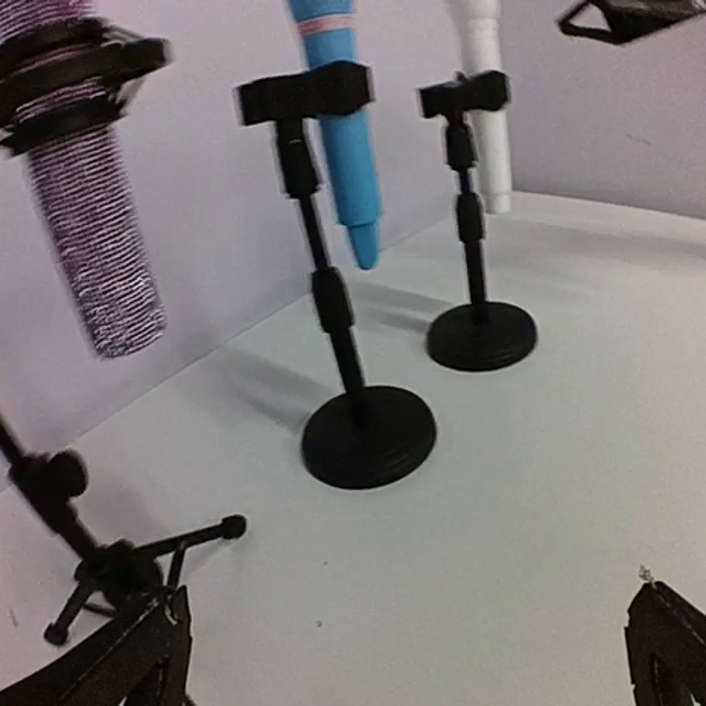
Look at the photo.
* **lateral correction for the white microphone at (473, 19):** right
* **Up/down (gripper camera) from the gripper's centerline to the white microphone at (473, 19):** up
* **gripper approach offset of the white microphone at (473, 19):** 37.2 cm
